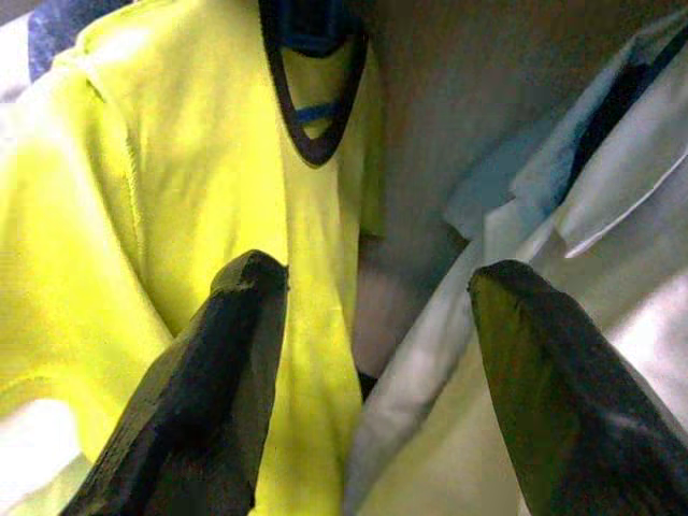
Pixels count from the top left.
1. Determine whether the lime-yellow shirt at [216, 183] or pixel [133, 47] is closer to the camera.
pixel [133, 47]
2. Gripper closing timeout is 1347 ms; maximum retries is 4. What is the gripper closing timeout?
1347 ms
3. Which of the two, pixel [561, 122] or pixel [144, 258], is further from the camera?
pixel [561, 122]
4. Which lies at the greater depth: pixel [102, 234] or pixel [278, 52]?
pixel [278, 52]
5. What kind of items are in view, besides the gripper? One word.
Clothes
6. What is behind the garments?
A plain brownish-grey surface
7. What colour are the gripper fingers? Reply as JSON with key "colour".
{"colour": "black"}
